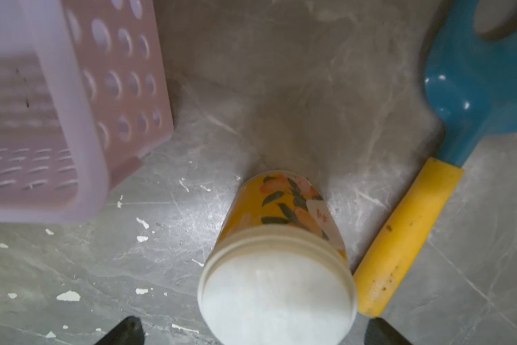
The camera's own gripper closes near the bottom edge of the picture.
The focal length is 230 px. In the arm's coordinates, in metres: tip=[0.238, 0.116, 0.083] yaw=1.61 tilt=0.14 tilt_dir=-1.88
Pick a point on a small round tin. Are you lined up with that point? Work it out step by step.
Small round tin: at (276, 275)
Spot straight below the gripper: (252, 313)
Gap right in the picture ≈ 0.010 m
Gap up in the picture ≈ 0.023 m
Picture right, in the arm's axes = (cos(yaw), sin(yaw)) = (cos(1.61), sin(1.61)) = (-0.039, 0.999)
Picture up, in the arm's axes = (-sin(yaw), cos(yaw)) = (-0.999, -0.039)
Move = gap right × picture right + gap up × picture up = 0.010 × (-0.039, 0.999) + 0.023 × (-0.999, -0.039) = (-0.023, 0.009) m
Target = tip + move = (0.238, 0.116) + (-0.023, 0.009) = (0.215, 0.125) m
Distance to move = √((-0.023)² + 0.009²) = 0.025 m
Lined up (within 0.02 m)? 0.025 ≥ 0.02, so no
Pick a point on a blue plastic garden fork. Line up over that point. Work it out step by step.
Blue plastic garden fork: at (407, 235)
Spot straight below the gripper: (252, 313)
Gap right in the picture ≈ 0.085 m
Gap up in the picture ≈ 0.011 m
Picture right, in the arm's axes = (cos(yaw), sin(yaw)) = (cos(1.61), sin(1.61)) = (-0.039, 0.999)
Picture up, in the arm's axes = (-sin(yaw), cos(yaw)) = (-0.999, -0.039)
Move = gap right × picture right + gap up × picture up = 0.085 × (-0.039, 0.999) + 0.011 × (-0.999, -0.039) = (-0.014, 0.084) m
Target = tip + move = (0.238, 0.116) + (-0.014, 0.084) = (0.224, 0.200) m
Distance to move = √((-0.014)² + 0.084²) = 0.085 m
Lined up before the move (within 0.02 m)? 0.085 ≥ 0.02, so no
